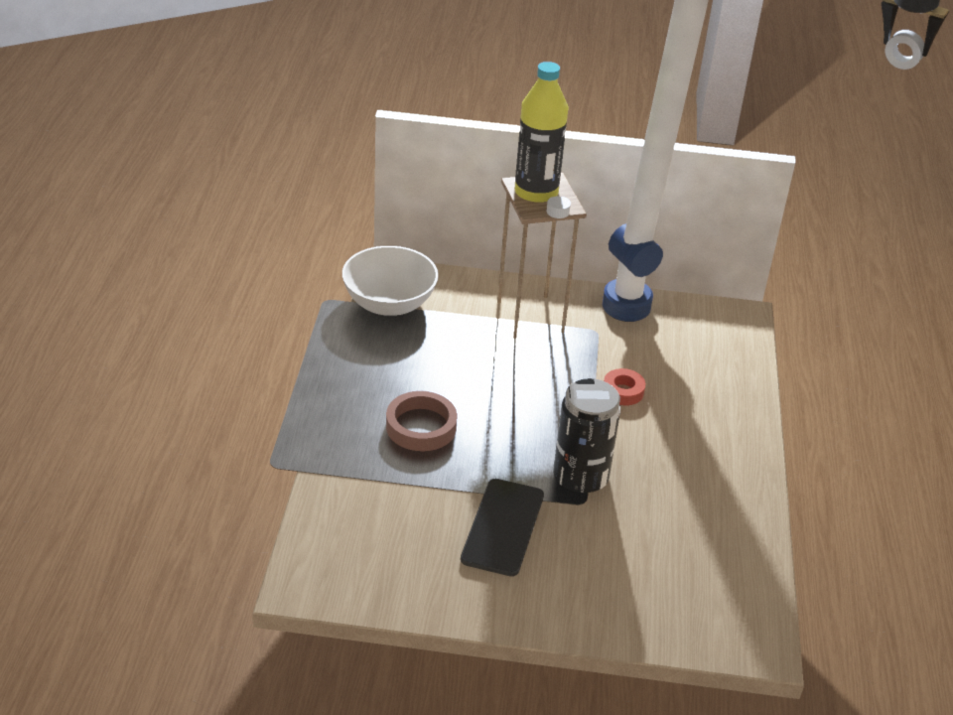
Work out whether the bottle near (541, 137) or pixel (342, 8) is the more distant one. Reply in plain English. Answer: When the bottle near (541, 137) and pixel (342, 8) are compared by camera distance, the farther is pixel (342, 8).
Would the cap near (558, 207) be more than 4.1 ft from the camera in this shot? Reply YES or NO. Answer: YES
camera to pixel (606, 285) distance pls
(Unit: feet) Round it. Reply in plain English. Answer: Relative to the camera, pixel (606, 285) sits at a depth of 7 ft.
